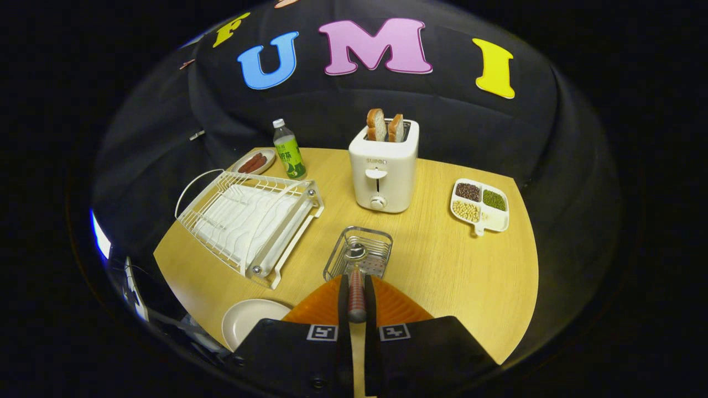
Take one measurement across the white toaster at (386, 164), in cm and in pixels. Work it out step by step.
True size ≈ 11.3 cm
Endpoints: (350, 161), (415, 167)
Size in the image = sqrt((415 - 350)^2 + (167 - 161)^2) = 65 px
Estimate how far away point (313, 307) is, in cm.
9.1
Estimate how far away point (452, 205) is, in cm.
35.3
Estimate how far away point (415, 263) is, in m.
0.287
